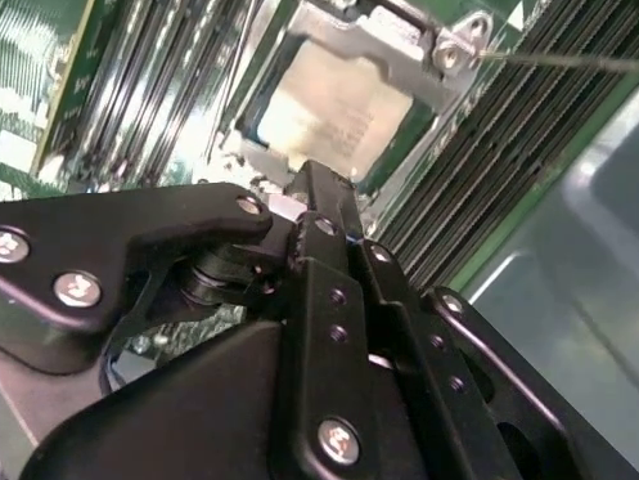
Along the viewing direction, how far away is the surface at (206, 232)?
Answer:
The distance between the lens and the surface at (206, 232) is 9.8 centimetres.
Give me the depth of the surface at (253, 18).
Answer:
The distance between the lens and the surface at (253, 18) is 16.1 centimetres.
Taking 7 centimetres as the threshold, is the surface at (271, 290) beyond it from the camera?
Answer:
yes
